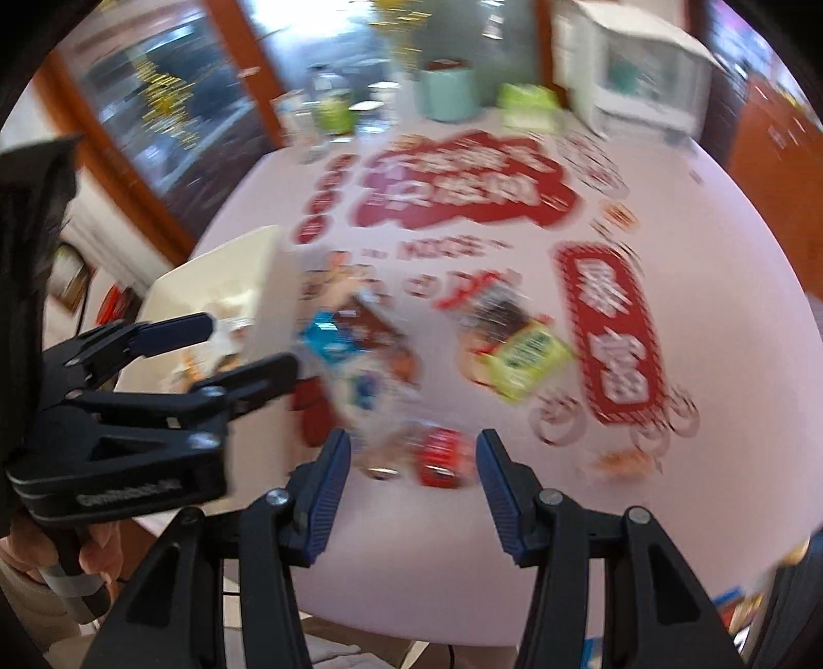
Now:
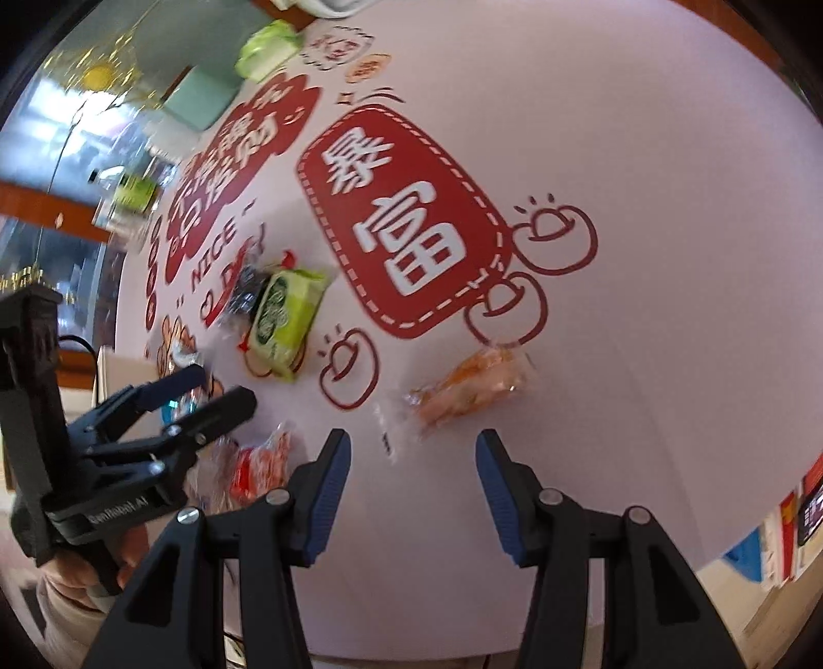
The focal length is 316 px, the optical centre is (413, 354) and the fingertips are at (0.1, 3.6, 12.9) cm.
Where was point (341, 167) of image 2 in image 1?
[592, 287]
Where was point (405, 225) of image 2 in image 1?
[623, 360]
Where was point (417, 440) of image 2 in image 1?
[597, 482]
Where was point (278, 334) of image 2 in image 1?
[528, 370]
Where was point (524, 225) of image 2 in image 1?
[673, 400]
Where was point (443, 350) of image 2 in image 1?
[617, 440]
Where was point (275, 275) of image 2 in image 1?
[537, 328]
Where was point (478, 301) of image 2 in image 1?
[641, 425]
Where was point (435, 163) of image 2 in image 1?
[648, 335]
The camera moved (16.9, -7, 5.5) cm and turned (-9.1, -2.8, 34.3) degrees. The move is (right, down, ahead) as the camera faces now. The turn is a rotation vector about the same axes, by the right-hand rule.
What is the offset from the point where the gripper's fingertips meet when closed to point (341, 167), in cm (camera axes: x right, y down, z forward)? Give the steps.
Same point in image 1: (592, 287)
Lens distortion: too large to triangulate
Estimated depth ≈ 20.1 cm
Right of the camera ≈ -5.3 cm
Down from the camera ≈ -13.9 cm
From the fingertips = (right, down, depth) − fingertips = (-5.3, -13.9, 20.1) − (0.1, 3.6, 12.9) = (-5.4, -17.5, 7.2) cm
Would the fingertips close on that exact spot? no
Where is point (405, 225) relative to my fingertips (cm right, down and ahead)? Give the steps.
Same point in image 1: (623, 360)
Lens distortion: too large to triangulate
Estimated depth ≈ 17.1 cm
Right of the camera ≈ -0.4 cm
Down from the camera ≈ -7.4 cm
From the fingertips = (right, down, depth) − fingertips = (-0.4, -7.4, 17.1) − (0.1, 3.6, 12.9) = (-0.5, -11.0, 4.2) cm
Would the fingertips close on that exact spot? no
